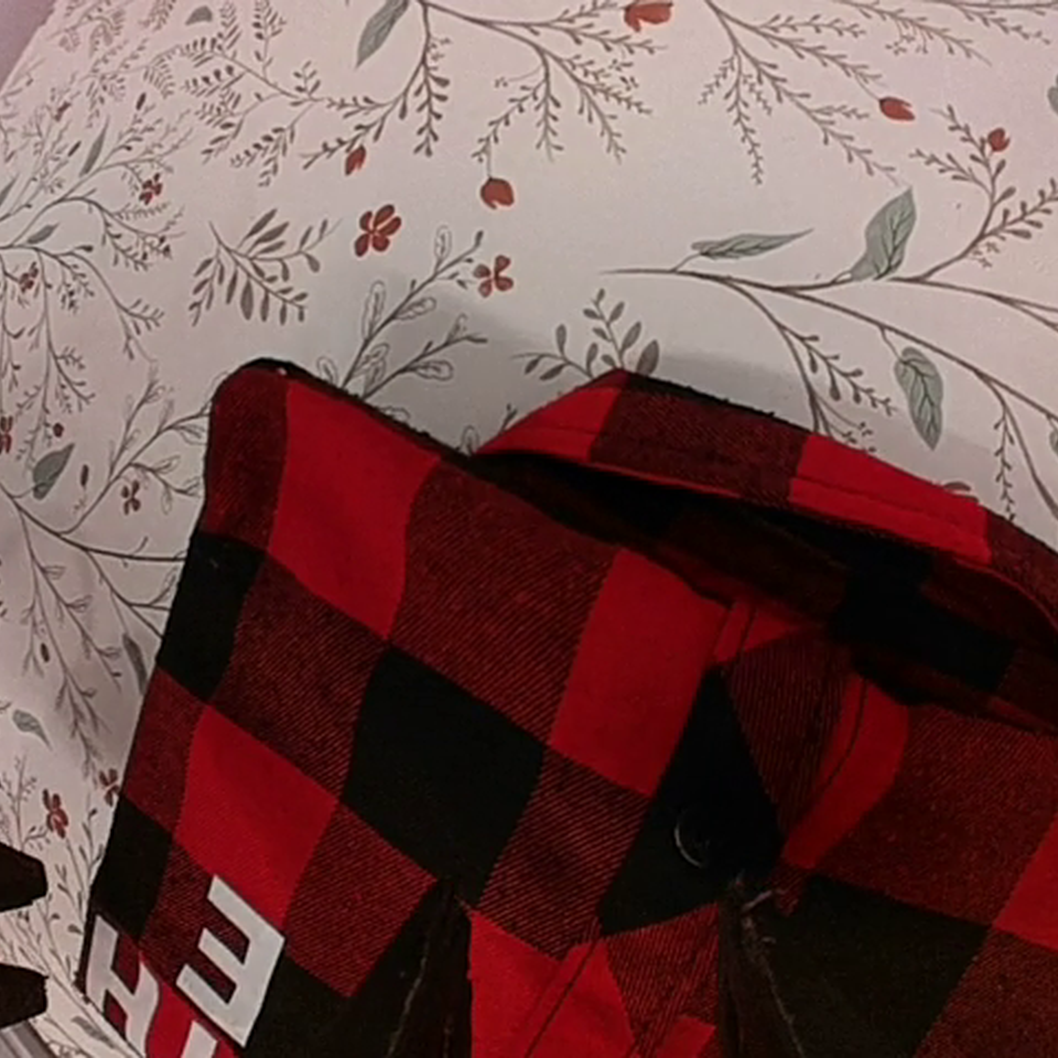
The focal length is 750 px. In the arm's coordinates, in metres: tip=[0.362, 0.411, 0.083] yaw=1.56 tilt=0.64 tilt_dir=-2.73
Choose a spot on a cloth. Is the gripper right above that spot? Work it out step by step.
Cloth: at (653, 726)
Going straight down, the gripper lands at: (641, 851)
Offset right in the picture ≈ 0.003 m
Offset up in the picture ≈ 0.022 m
Picture right, in the arm's axes = (cos(yaw), sin(yaw)) = (cos(1.56), sin(1.56)) = (0.011, 1.000)
Picture up, in the arm's axes = (-sin(yaw), cos(yaw)) = (-1.000, 0.011)
Move = offset right × picture right + offset up × picture up = 0.003 × (0.011, 1.000) + 0.022 × (-1.000, 0.011) = (-0.022, 0.003) m
New position = tip + move = (0.362, 0.411) + (-0.022, 0.003) = (0.340, 0.414) m
Distance to move = √((-0.022)² + 0.003²) = 0.022 m
Lined up (within 0.02 m)? 0.022 ≥ 0.02, so no
